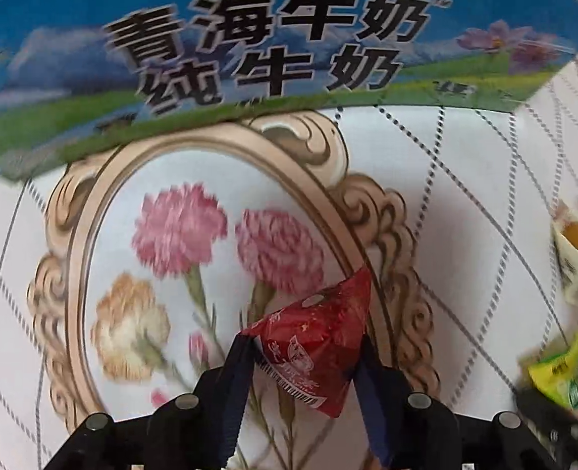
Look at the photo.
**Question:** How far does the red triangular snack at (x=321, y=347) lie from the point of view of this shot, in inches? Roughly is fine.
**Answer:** 4 inches

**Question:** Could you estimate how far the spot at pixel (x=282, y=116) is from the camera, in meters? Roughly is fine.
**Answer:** 0.16 meters

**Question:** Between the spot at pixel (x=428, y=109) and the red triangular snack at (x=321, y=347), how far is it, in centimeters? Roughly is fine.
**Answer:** 15 centimeters

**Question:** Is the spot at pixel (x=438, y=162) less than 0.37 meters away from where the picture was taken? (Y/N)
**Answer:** Y

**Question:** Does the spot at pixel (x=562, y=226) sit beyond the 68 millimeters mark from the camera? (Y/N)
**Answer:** Y

